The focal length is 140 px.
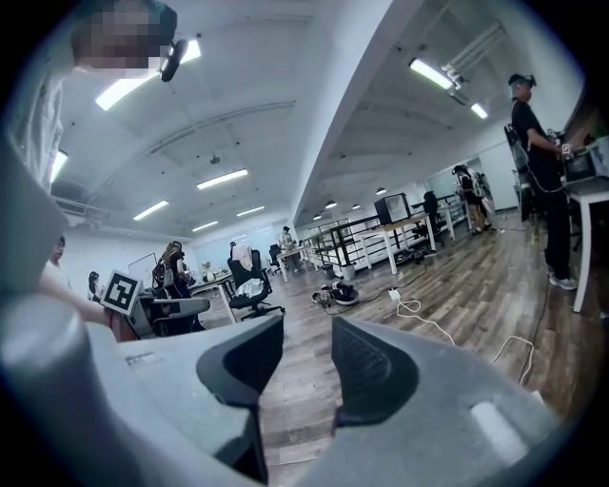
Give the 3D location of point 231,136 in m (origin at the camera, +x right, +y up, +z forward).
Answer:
(-1.658, 2.430, 2.550)

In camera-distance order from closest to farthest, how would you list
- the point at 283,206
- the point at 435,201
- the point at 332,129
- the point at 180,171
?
the point at 332,129, the point at 435,201, the point at 180,171, the point at 283,206

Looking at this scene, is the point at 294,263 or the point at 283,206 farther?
the point at 283,206

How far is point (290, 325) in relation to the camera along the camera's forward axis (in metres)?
1.605

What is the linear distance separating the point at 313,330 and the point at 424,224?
328.9 centimetres

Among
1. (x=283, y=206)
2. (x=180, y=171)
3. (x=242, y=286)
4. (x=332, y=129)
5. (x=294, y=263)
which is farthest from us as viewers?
(x=283, y=206)

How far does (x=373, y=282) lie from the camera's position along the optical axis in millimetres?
2057

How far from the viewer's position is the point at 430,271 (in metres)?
1.648

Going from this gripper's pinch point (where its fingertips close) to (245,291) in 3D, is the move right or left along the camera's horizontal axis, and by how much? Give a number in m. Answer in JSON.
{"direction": "left", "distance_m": 0.798}

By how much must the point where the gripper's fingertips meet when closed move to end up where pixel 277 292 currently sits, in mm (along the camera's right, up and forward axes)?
(-636, -1023, 3012)

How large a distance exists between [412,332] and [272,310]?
5.765ft

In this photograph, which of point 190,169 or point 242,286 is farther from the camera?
point 190,169

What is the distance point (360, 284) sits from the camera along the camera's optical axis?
85.62 inches

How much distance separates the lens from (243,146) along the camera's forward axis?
298.0 cm

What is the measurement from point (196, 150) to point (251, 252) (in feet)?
9.473

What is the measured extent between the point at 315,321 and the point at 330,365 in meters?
0.686

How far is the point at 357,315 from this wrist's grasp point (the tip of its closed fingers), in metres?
1.580

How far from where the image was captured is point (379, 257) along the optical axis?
2.965 m

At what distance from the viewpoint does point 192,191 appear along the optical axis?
3973mm

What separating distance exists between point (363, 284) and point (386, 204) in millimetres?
1435

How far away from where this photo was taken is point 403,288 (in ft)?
5.113

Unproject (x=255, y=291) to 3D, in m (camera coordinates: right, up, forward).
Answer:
(-0.637, -0.590, 1.712)

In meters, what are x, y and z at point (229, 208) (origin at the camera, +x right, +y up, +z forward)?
(-3.177, 1.513, 5.495)

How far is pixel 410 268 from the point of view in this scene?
2.020 meters

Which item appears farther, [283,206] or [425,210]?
[283,206]

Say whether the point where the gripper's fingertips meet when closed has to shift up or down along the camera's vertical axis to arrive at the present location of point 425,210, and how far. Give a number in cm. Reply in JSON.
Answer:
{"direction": "up", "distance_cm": 75.4}

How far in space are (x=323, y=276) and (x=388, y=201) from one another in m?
2.159
